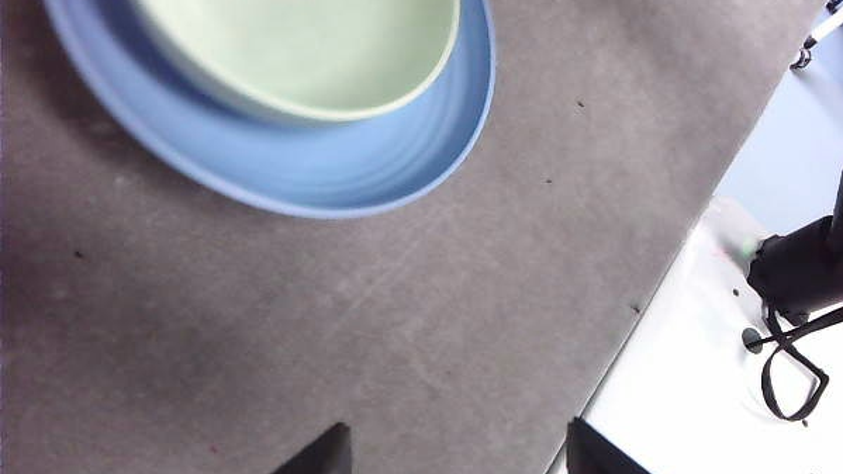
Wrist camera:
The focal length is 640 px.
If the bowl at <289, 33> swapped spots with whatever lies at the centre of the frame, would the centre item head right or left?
Left
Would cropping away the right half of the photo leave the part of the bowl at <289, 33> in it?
Yes
